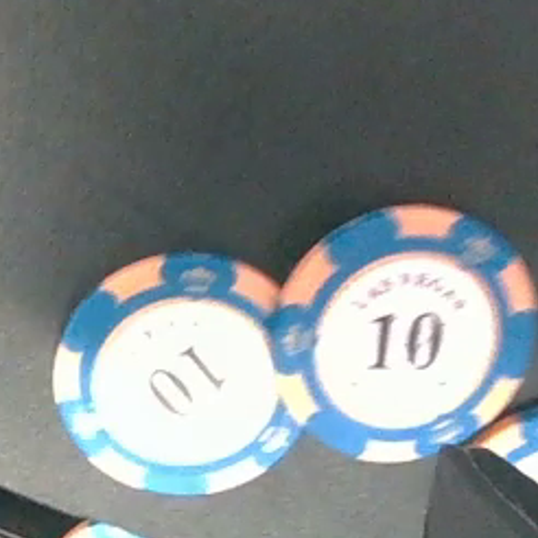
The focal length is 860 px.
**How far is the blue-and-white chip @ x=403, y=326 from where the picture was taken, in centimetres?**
~12.7cm.

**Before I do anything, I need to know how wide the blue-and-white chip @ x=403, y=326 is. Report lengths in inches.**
~1.6in.

